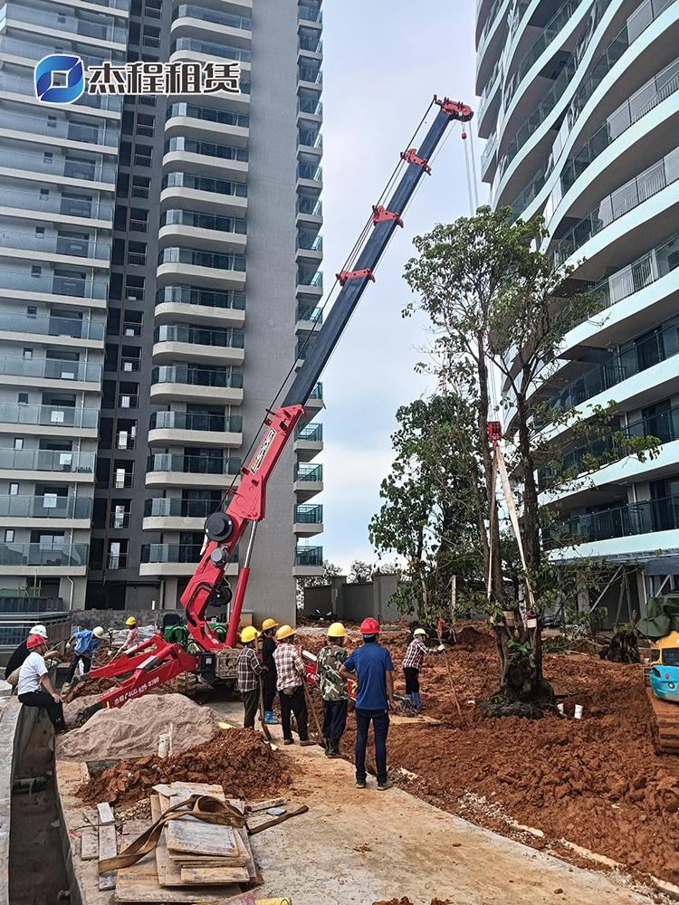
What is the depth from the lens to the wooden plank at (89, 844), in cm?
603.3
